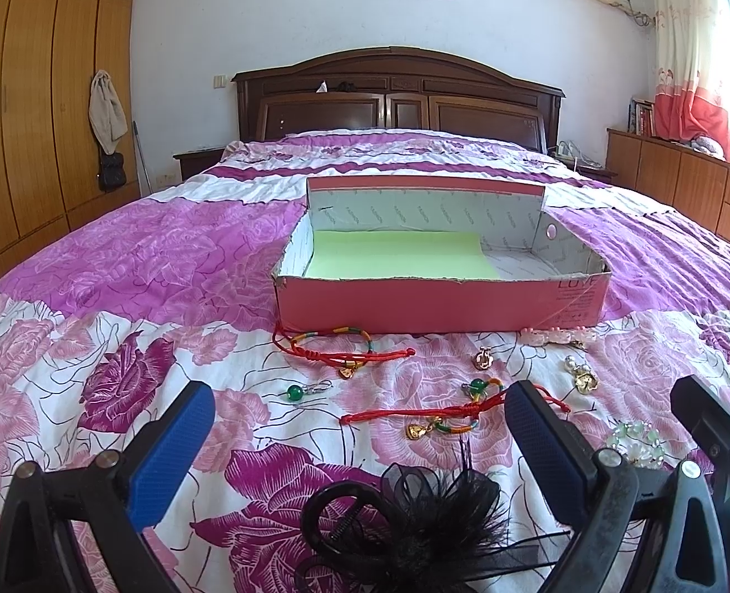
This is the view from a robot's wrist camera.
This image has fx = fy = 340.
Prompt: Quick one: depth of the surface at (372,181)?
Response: 34.4 centimeters

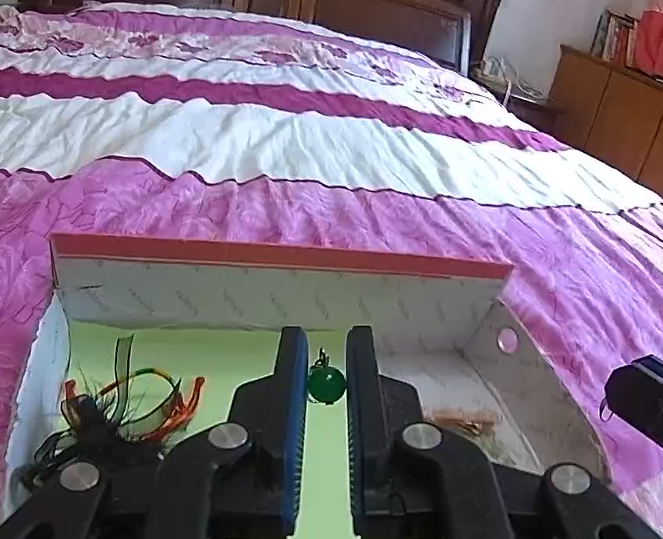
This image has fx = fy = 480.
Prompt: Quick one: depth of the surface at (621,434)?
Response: 27.5 centimeters

